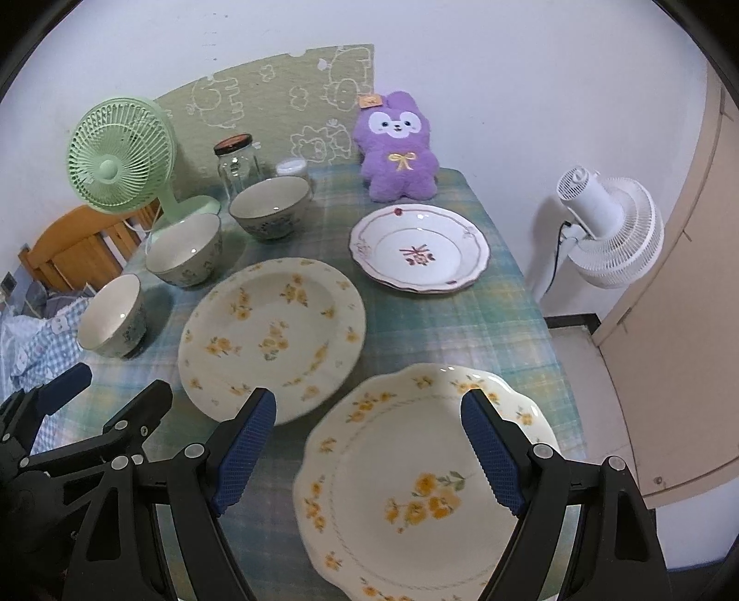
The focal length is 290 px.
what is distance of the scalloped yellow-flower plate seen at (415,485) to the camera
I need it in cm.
19.7 cm

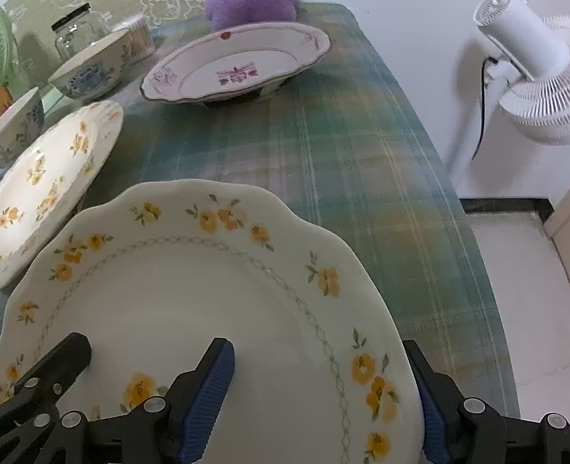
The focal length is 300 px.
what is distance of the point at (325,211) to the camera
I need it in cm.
16.3 cm

